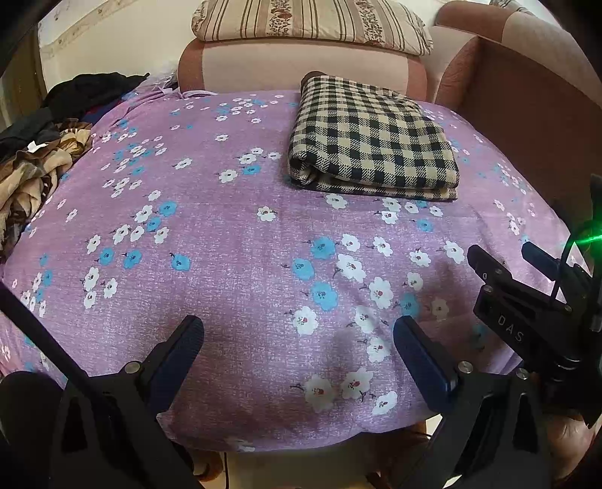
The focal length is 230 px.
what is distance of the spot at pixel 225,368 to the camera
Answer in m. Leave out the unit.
0.137
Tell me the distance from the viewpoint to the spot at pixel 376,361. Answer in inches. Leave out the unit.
5.7
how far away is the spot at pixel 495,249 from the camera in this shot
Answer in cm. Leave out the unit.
19.7
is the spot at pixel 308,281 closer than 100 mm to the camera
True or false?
False.
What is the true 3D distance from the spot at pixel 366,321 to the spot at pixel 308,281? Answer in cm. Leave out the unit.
5.5
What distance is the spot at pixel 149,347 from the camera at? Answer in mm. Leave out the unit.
136
